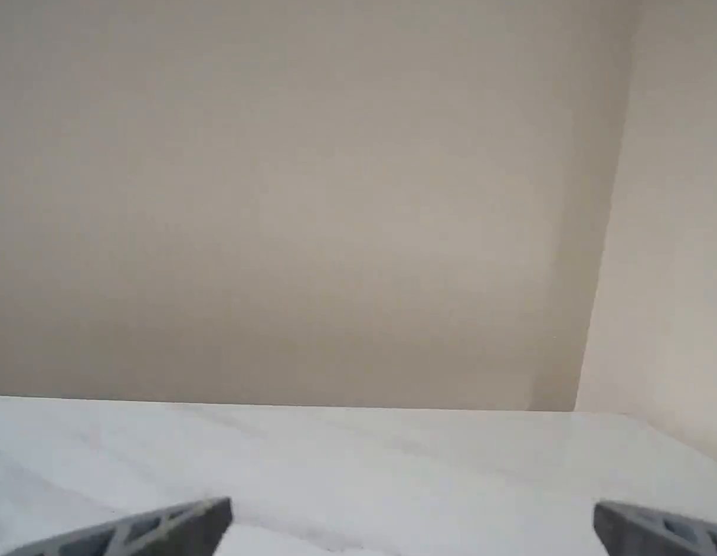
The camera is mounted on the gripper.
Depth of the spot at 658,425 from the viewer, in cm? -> 90.6 cm
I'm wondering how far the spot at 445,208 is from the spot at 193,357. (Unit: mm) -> 516 mm
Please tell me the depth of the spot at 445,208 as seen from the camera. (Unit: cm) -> 104.5 cm
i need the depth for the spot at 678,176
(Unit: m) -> 0.925 m
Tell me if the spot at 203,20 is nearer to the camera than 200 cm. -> Yes
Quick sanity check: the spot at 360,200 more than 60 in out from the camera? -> No
